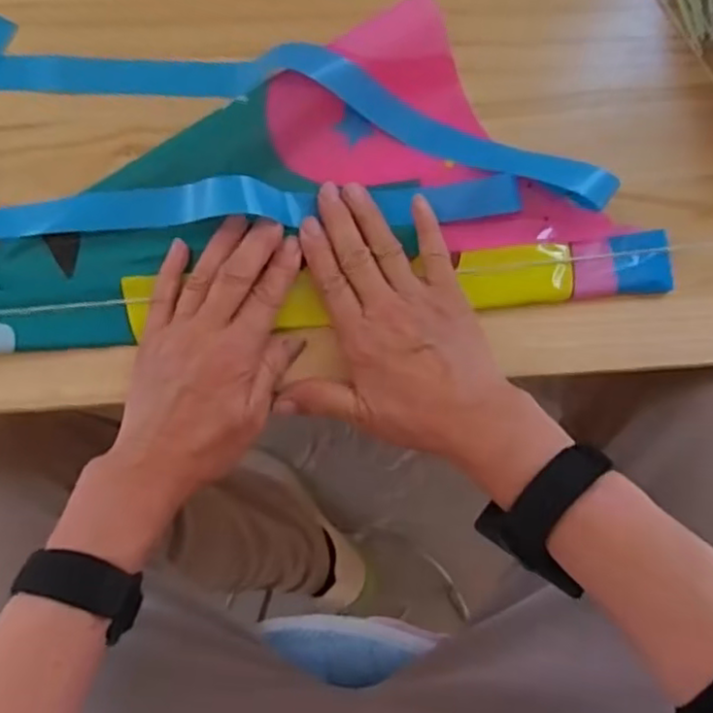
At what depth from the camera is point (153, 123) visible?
0.470 metres

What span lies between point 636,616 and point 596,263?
0.225 metres

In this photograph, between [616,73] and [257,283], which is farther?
[616,73]

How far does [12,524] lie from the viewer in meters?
0.497

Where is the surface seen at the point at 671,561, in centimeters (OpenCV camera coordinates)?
(14.0, 9.2, 30.8)

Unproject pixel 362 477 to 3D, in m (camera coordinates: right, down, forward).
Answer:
(0.008, 0.164, 0.936)

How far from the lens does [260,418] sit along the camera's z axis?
1.324 feet

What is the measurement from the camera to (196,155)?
0.442 meters

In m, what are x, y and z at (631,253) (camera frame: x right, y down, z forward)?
(0.179, -0.067, 0.449)

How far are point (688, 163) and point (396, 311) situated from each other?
9.67 inches

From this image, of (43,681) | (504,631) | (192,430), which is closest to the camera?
(43,681)

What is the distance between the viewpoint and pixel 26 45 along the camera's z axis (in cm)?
45.3

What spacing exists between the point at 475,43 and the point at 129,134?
0.851 ft

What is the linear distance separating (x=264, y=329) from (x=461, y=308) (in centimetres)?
12.1

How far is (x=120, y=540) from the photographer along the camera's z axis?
0.358 m

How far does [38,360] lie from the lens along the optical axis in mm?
433

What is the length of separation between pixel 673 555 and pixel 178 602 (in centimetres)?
29.2

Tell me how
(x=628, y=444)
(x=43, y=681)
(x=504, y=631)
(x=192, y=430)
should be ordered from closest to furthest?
(x=43, y=681)
(x=192, y=430)
(x=504, y=631)
(x=628, y=444)

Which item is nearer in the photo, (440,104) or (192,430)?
(192,430)

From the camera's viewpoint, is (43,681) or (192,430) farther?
(192,430)

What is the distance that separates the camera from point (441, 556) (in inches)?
35.99

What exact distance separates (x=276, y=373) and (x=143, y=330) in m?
0.088

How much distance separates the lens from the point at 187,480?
0.384 m
